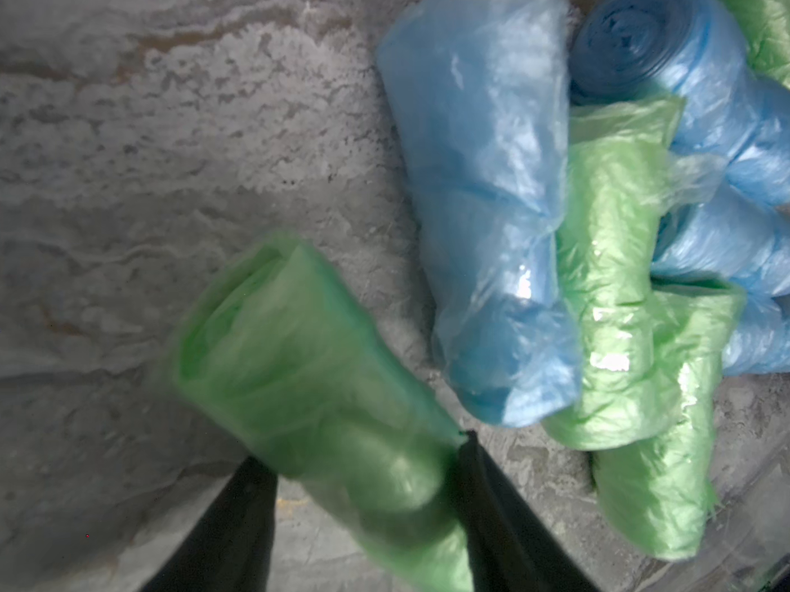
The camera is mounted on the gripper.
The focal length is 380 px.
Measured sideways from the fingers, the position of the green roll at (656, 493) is 110 millimeters to the right.
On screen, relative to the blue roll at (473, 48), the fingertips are lower.
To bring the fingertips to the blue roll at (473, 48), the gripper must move 21 millimeters to the right, 88 millimeters up and 24 millimeters forward.
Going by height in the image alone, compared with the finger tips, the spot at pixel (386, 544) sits lower.
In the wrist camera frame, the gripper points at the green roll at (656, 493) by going down.
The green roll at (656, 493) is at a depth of 144 millimeters.
